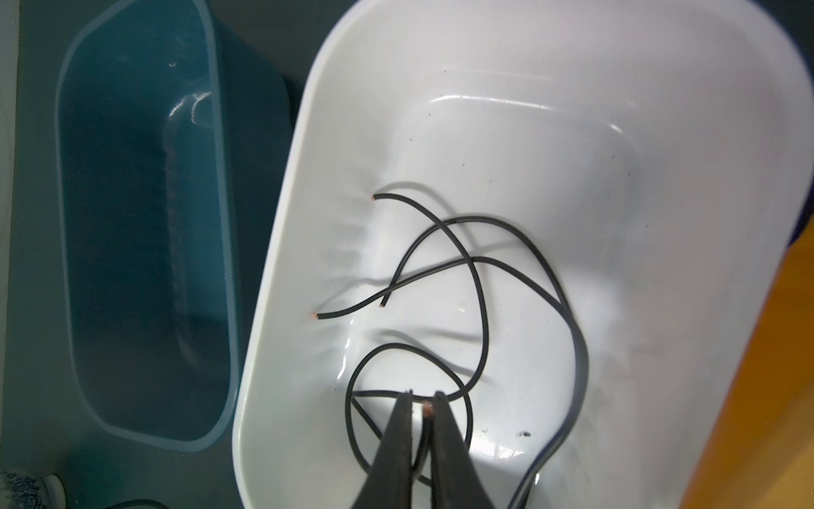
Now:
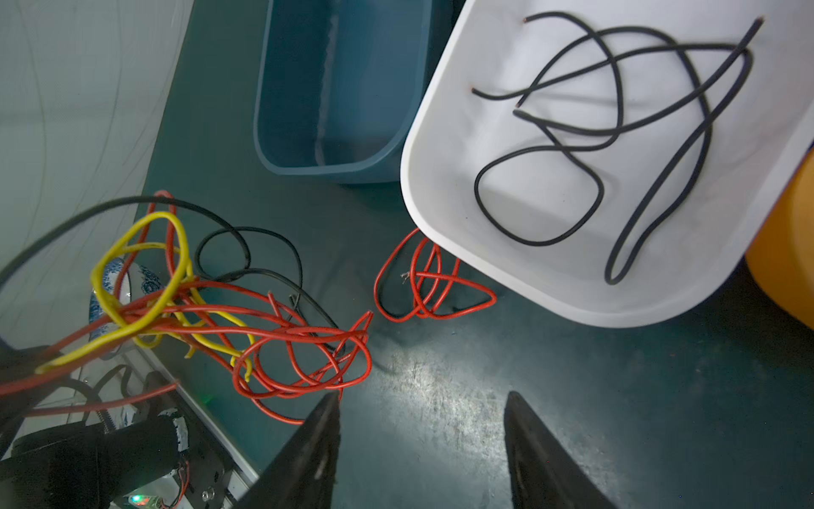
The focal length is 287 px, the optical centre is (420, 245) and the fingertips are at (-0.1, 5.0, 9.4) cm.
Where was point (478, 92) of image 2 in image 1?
[325, 315]
